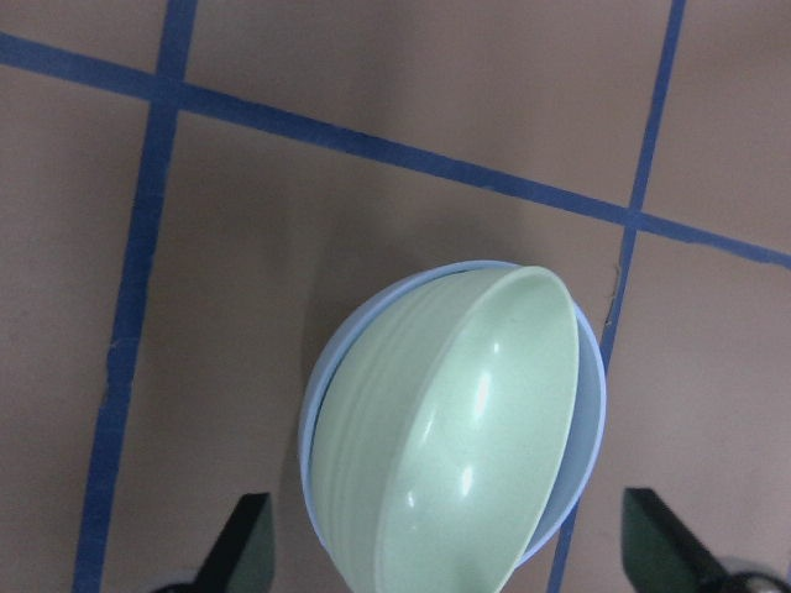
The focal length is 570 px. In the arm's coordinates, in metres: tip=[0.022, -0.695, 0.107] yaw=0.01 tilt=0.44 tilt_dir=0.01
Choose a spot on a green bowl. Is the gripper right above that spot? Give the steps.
Green bowl: at (443, 423)
Going straight down, the gripper lands at: (327, 406)
Offset right in the picture ≈ 0.050 m
Offset up in the picture ≈ -0.010 m
Picture right, in the arm's axes = (cos(yaw), sin(yaw)) = (cos(0.01), sin(0.01)) = (1.000, 0.010)
Picture up, in the arm's axes = (-sin(yaw), cos(yaw)) = (-0.010, 1.000)
Move = offset right · picture right + offset up · picture up = 0.050 · (1.000, 0.010) + (-0.010) · (-0.010, 1.000) = (0.050, -0.009) m
Goal = tip + move = (0.022, -0.695) + (0.050, -0.009) = (0.072, -0.704) m
Distance to move = √(0.050² + (-0.009)²) = 0.051 m
Lined up (within 0.02 m)? 0.051 ≥ 0.02, so no
